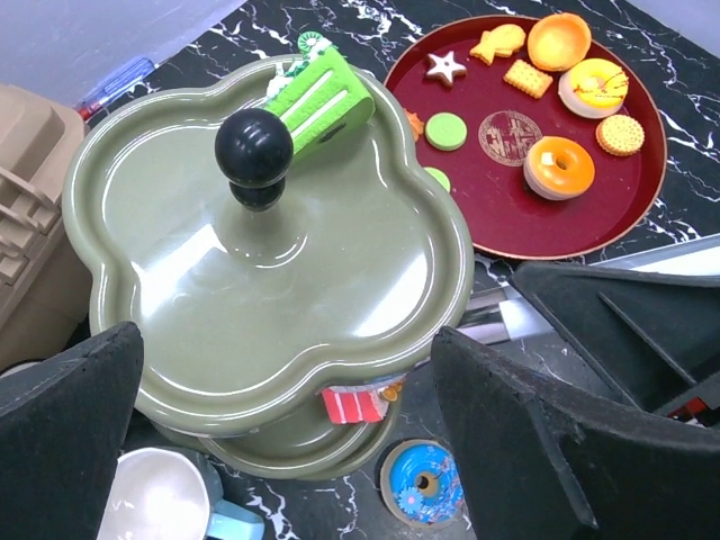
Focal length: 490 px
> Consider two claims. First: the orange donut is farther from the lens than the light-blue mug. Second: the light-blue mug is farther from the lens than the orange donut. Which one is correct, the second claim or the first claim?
The first claim.
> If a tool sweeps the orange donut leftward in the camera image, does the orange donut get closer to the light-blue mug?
Yes.
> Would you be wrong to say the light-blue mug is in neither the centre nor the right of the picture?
No.
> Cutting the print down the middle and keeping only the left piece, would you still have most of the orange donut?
No.
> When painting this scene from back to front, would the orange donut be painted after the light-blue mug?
No.
